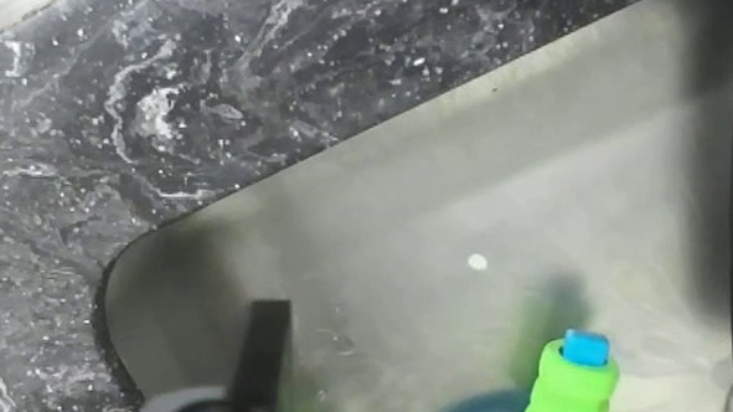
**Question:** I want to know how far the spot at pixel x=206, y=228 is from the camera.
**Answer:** ~46.5 centimetres

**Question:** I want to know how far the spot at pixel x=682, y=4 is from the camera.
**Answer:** ~42.0 centimetres

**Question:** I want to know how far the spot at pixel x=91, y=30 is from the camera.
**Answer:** ~30.6 centimetres

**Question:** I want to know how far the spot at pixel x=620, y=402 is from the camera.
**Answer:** ~48.8 centimetres

